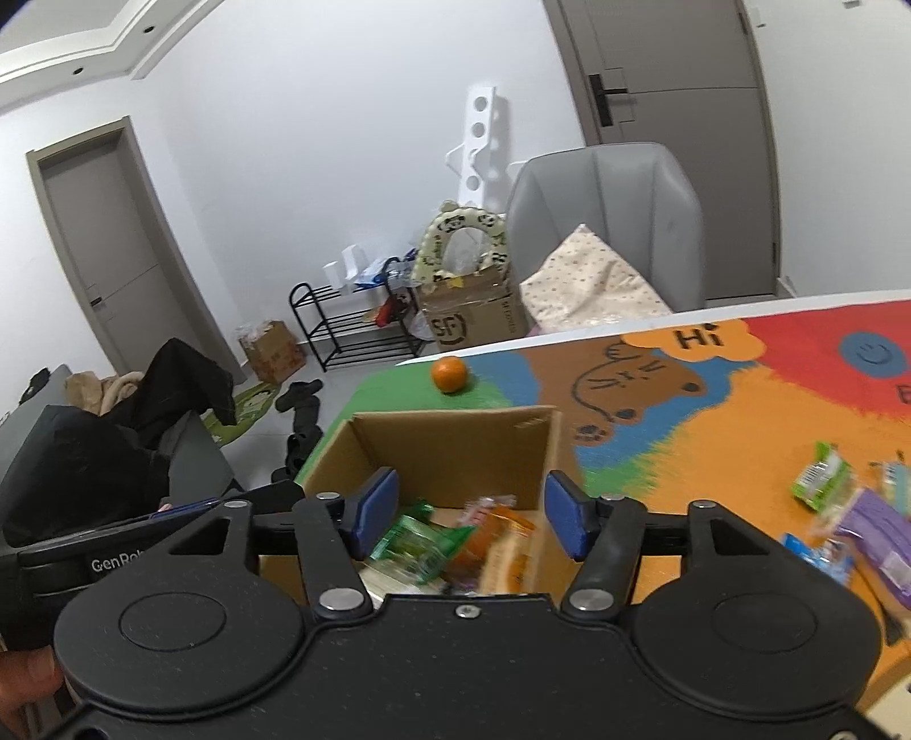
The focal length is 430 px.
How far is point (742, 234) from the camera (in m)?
1.595
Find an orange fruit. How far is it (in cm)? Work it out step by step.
Location: (450, 373)
Endpoints: (441, 358), (459, 392)
Size in pixels = √((459 − 441)² + (392 − 358)²) = 38 px
Actual size ≈ 4.4 cm
Distance = focal length × actual size ÷ size in pixels = 430 × 4.4 ÷ 38 = 49.8 cm
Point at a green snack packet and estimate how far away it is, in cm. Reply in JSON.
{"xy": [419, 544], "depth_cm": 25.0}
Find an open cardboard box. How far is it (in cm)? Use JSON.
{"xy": [456, 450], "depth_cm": 29.4}
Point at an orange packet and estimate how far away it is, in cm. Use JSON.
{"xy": [501, 541], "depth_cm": 23.7}
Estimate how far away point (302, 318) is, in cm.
237.9
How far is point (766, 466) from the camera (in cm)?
27.1
